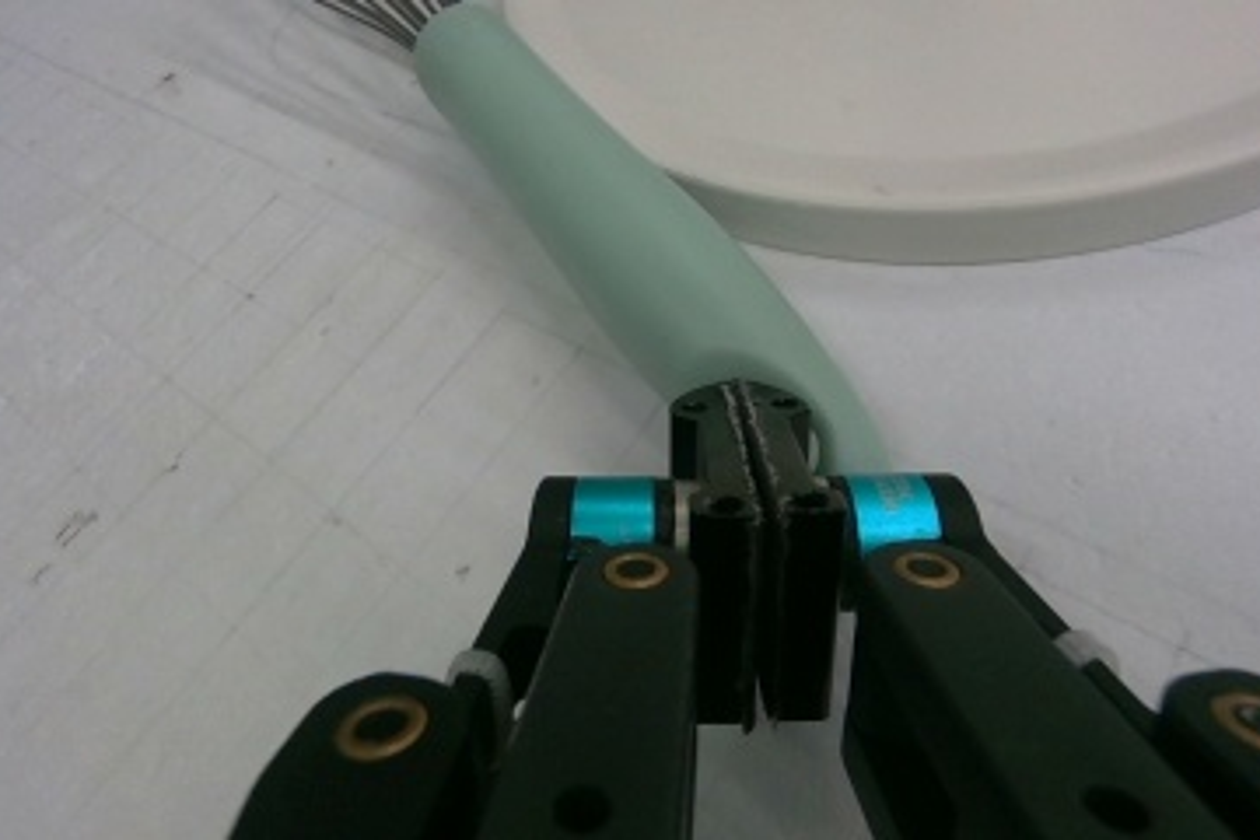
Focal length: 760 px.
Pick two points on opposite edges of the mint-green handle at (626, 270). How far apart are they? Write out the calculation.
Physical span ~ 2.2 cm
Opposite edges: (588, 303), (698, 211)
Apparent span = sqrt((698 - 588)**2 + (303 - 211)**2) = 143 px
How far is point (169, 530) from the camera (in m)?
0.136
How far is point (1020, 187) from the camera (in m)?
0.116
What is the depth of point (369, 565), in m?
0.123
